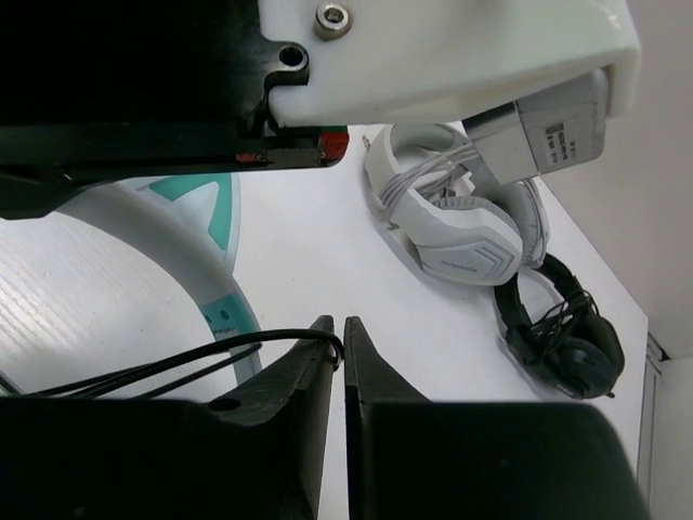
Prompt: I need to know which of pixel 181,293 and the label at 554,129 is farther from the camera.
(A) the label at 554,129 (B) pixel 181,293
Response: (B)

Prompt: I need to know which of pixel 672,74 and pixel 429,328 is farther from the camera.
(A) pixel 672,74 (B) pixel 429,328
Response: (A)

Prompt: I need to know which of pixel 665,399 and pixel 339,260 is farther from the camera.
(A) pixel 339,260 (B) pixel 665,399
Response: (B)

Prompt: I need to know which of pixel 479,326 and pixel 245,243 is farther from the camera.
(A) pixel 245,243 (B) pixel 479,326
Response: (B)

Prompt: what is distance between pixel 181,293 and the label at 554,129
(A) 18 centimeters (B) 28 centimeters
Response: (B)

